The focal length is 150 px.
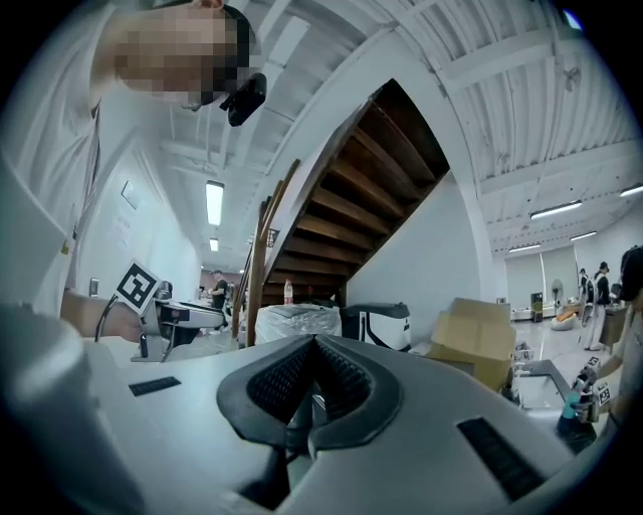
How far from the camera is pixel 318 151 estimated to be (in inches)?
41.60

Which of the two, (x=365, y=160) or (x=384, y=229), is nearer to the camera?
(x=365, y=160)

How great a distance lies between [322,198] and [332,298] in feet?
5.620

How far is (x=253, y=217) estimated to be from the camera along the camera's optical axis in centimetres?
253.4

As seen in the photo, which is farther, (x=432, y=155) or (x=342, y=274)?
(x=342, y=274)

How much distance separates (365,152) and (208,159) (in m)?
1.340

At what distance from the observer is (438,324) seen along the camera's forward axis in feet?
2.806

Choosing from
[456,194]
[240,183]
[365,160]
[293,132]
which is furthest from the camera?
[240,183]

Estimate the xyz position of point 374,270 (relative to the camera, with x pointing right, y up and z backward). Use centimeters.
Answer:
(71.0, -14.1, -194.5)

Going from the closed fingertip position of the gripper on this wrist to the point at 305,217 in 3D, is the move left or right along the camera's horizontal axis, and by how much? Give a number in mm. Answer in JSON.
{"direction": "left", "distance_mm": 122}

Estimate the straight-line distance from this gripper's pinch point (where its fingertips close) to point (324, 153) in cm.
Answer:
119.0

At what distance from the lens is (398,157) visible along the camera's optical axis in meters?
1.121

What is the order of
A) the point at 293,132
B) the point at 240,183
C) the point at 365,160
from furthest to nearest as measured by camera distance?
1. the point at 240,183
2. the point at 365,160
3. the point at 293,132

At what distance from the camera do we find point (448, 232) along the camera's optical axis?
130.0cm

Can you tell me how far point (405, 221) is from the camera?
1.656m

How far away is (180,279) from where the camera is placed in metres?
2.291

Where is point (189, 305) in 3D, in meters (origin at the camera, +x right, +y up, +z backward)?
(-0.249, -0.087, -0.231)

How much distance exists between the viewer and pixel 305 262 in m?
1.769

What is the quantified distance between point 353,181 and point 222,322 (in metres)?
1.217

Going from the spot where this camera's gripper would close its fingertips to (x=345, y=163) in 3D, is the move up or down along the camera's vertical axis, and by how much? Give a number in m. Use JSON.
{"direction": "up", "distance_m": 0.804}

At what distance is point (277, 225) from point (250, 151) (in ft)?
2.809

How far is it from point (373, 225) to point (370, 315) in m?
0.916

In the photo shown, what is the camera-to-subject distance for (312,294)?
2.204 metres

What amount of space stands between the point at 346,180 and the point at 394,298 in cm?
141.6

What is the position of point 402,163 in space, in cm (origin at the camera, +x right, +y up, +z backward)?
(76.4, 89.6, -118.4)

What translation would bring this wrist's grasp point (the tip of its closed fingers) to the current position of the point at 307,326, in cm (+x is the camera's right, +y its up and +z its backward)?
(-7.5, -38.4, -83.8)

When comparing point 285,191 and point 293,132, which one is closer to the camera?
point 293,132
